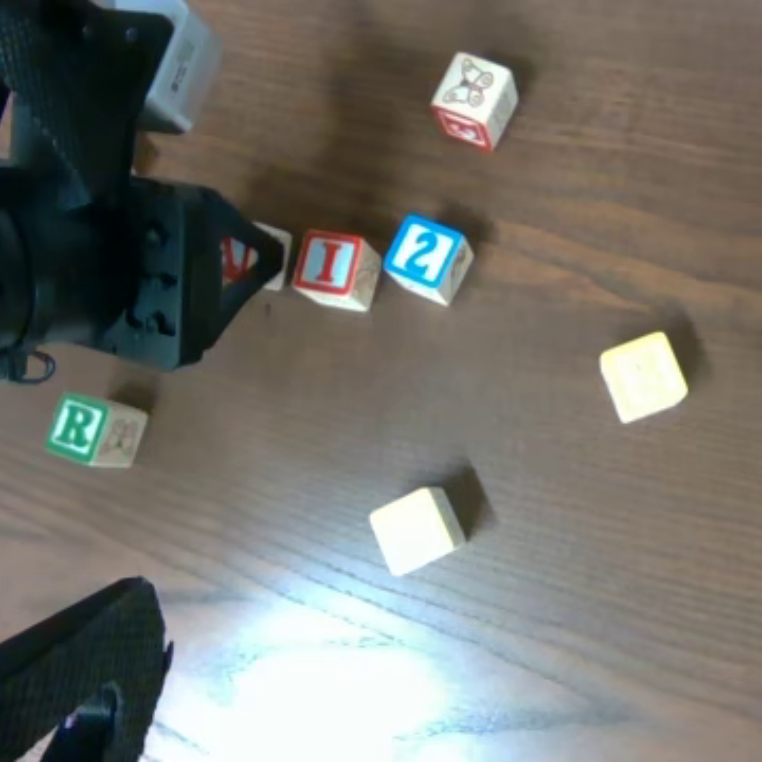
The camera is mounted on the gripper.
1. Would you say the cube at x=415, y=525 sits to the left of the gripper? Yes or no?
Yes
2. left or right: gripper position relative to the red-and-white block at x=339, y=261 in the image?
right
